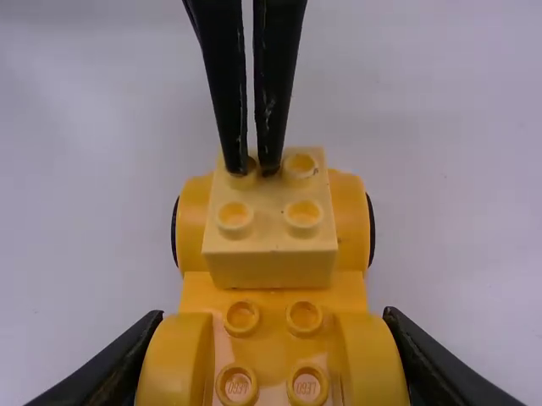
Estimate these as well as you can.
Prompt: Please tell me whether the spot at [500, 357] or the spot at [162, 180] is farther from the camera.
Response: the spot at [162, 180]

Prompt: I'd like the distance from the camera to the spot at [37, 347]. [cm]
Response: 10.4 centimetres

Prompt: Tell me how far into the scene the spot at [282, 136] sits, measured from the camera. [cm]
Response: 7.9 centimetres

